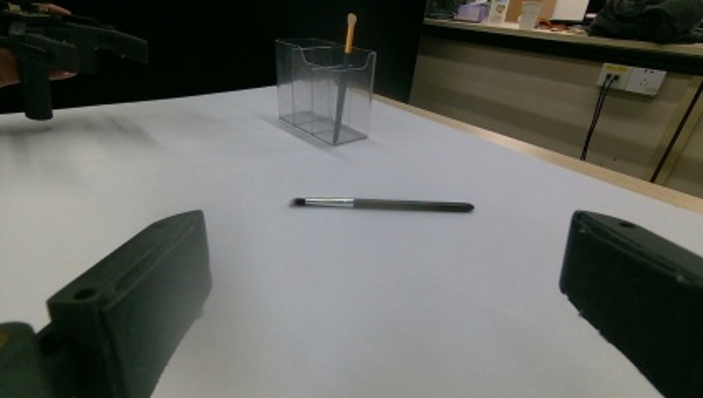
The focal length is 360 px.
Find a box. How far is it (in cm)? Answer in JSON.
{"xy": [324, 77], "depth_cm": 38.7}
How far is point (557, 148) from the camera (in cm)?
140.6
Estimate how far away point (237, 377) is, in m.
0.167
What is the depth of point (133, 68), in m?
0.670
